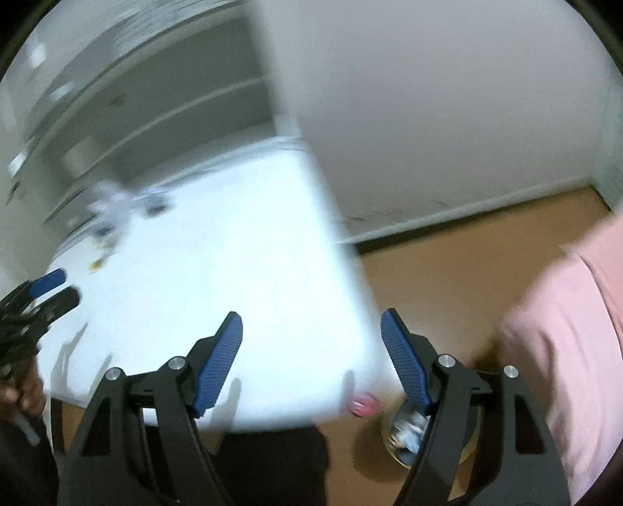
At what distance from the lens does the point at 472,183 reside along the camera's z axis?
81.0cm

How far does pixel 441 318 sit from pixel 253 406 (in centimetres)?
82.0

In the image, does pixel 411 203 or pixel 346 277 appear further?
pixel 411 203

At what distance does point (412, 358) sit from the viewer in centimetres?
7.7

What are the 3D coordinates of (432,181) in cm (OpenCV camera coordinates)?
(44.6, -27.4, 77.4)

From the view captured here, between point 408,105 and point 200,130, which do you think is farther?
point 408,105

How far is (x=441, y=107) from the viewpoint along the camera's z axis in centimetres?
55.0

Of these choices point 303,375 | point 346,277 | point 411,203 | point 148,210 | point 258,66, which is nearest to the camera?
point 303,375

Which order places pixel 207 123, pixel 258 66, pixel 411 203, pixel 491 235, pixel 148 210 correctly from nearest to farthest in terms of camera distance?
pixel 148 210 < pixel 258 66 < pixel 207 123 < pixel 411 203 < pixel 491 235

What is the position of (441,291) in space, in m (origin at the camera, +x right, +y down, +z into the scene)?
(0.507, 0.139, 0.834)

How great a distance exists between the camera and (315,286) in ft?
0.67

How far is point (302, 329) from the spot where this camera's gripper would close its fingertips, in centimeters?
5.5

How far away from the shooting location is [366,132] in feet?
1.96

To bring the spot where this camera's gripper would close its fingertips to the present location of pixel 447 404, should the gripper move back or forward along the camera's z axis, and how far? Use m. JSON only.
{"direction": "back", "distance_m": 0.077}

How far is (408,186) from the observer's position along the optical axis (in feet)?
2.55

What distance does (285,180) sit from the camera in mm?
318

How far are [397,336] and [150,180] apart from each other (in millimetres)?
617

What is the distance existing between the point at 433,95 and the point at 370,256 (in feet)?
2.27

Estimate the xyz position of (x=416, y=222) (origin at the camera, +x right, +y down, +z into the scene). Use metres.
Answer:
(0.434, -0.137, 0.922)

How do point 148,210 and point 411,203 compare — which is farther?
point 411,203

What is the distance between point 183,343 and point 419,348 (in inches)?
7.73

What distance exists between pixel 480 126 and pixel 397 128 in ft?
1.20

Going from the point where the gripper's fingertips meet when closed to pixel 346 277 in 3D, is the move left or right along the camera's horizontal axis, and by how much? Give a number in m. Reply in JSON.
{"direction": "right", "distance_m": 0.028}

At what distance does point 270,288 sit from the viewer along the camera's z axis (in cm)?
21.0

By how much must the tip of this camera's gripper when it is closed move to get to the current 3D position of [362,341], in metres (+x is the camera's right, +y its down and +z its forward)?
(0.036, 0.026, 0.036)

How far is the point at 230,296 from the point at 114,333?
0.17 meters

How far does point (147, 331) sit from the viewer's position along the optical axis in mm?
201
